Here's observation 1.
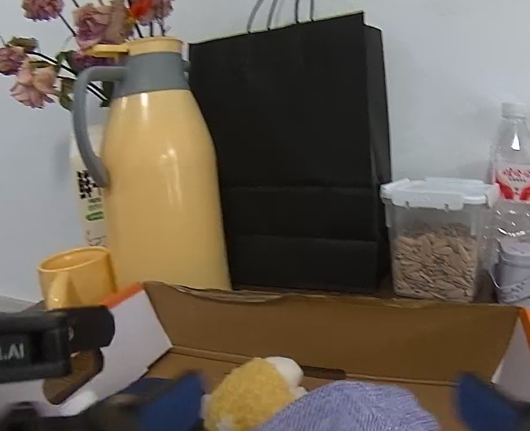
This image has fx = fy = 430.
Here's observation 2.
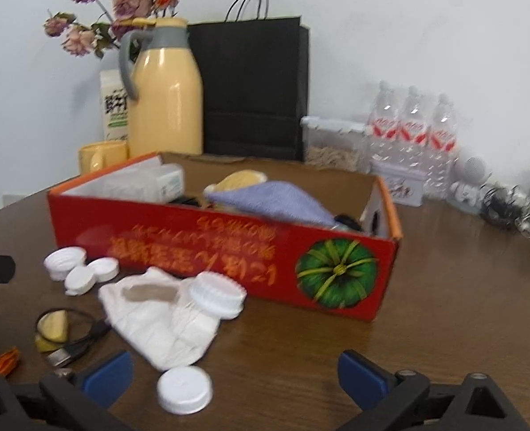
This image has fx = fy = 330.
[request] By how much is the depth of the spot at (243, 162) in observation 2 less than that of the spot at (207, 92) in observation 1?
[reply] 9.7 centimetres
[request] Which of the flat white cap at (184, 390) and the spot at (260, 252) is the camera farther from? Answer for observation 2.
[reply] the spot at (260, 252)
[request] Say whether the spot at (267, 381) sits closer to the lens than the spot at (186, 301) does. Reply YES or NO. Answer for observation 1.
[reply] YES
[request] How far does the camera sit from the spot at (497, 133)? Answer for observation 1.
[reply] 48.8 centimetres
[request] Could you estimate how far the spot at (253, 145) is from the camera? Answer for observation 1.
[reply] 53.5 centimetres
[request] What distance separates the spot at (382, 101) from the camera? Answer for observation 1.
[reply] 48.1 centimetres
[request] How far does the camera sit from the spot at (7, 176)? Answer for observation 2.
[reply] 104.3 centimetres
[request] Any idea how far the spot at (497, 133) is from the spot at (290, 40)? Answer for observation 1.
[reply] 28.3 centimetres
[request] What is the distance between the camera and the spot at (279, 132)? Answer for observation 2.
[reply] 62.0 centimetres
